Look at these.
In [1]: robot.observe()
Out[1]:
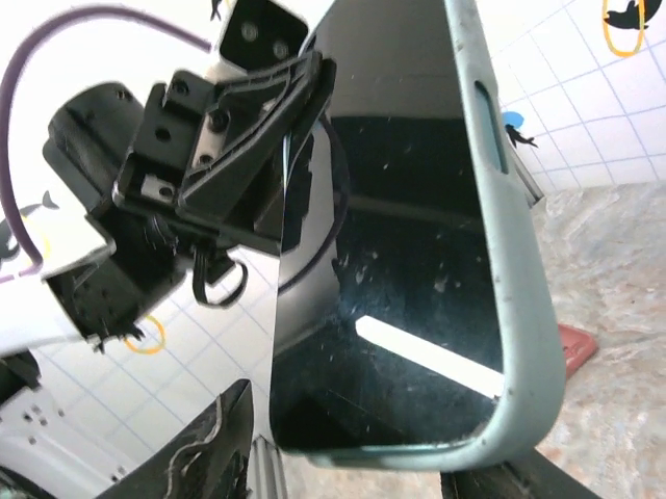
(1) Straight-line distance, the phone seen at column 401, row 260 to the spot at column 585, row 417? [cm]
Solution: ~40 cm
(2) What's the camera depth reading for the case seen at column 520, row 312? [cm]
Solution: ~6 cm
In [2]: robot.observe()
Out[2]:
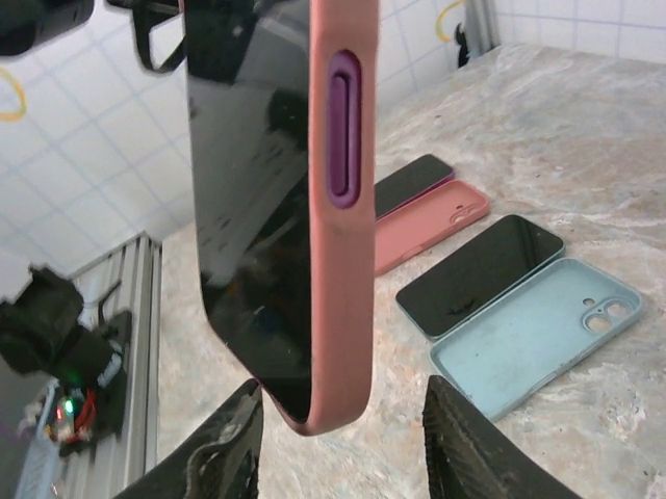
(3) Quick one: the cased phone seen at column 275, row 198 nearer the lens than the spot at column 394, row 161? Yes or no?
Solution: Yes
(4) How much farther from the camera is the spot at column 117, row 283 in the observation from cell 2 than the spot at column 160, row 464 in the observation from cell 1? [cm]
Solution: 58 cm
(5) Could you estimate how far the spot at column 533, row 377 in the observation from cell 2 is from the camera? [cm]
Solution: ~29 cm
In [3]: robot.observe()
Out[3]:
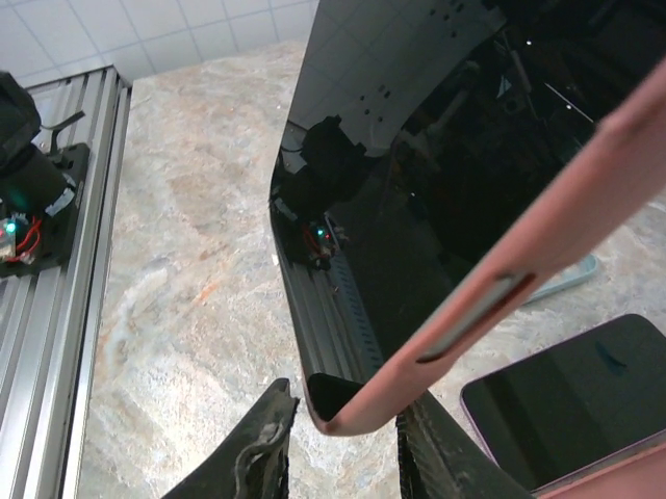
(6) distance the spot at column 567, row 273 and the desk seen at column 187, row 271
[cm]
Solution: ~33 cm
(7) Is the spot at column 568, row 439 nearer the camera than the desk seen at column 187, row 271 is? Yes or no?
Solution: Yes
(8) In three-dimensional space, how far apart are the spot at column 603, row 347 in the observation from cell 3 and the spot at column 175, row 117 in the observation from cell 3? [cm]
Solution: ~54 cm
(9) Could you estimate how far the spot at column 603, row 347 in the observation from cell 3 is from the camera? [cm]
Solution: ~28 cm
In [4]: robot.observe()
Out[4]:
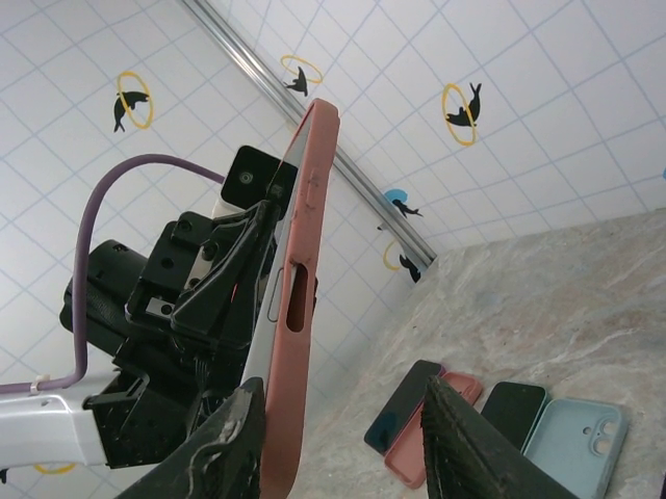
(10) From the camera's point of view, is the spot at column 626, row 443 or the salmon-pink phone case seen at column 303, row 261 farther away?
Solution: The spot at column 626, row 443
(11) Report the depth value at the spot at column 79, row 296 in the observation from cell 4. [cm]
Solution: ~27 cm
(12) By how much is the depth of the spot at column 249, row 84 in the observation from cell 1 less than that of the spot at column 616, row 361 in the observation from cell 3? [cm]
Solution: 10 cm
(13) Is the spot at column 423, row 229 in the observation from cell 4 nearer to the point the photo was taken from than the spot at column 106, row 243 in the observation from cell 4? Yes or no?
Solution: No
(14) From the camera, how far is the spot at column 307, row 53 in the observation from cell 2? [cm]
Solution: ~6 cm
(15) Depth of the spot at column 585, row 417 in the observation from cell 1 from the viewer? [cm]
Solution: ~37 cm
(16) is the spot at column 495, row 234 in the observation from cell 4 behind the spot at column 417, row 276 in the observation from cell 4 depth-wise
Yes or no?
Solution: No
